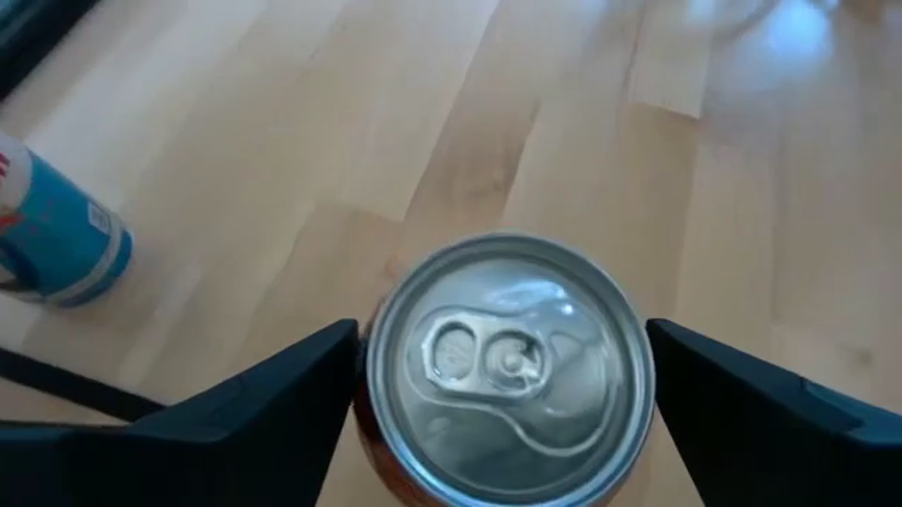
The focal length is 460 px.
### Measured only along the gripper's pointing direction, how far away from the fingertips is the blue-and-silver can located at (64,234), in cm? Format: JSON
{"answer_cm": 7.8}

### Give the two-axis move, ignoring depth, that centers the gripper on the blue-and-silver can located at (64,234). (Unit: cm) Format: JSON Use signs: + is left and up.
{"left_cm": 16.9, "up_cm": 0.2}

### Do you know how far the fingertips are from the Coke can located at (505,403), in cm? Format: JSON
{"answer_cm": 2.5}

